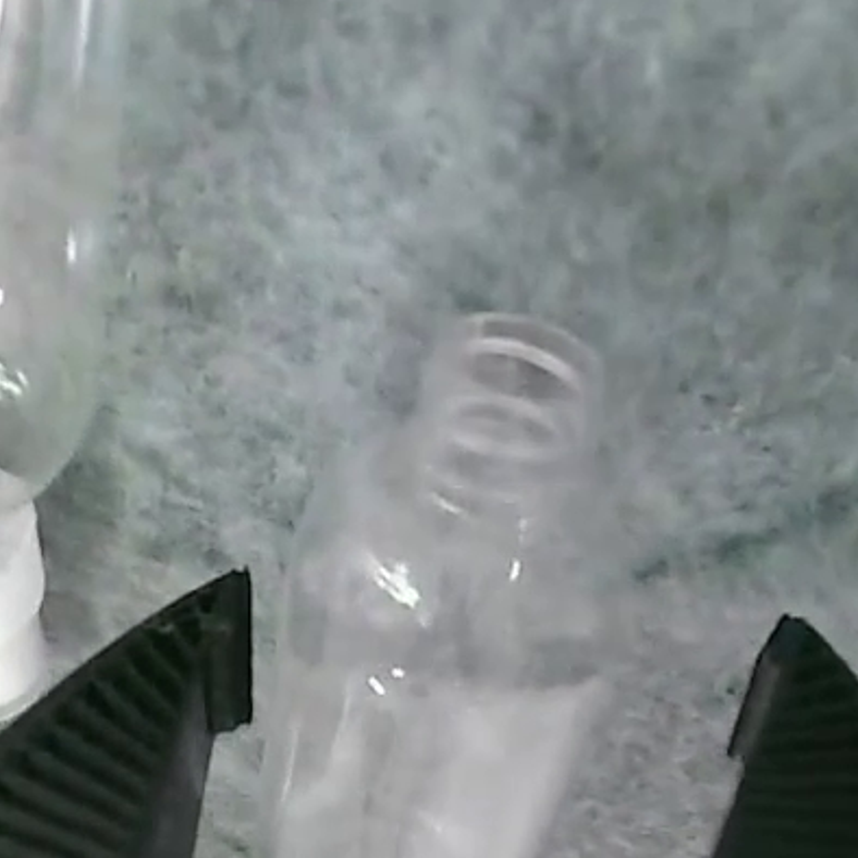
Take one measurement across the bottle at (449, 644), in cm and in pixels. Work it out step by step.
Physical size ≈ 5.0 cm
Edges: (280, 642), (602, 646)
Size in pixels = √((602 - 280)² + (646 - 642)²) = 322 px
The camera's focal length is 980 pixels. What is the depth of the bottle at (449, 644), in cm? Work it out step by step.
Distance = focal length · physical size / size in pixels = 980 · 5.0 / 322 = 15.2 cm
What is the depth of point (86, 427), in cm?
14.0
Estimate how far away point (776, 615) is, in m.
0.142
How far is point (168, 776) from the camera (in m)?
0.099
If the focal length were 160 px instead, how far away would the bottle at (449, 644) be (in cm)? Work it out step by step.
Distance = focal length · physical size / size in pixels = 160 · 5.0 / 322 = 2.5 cm
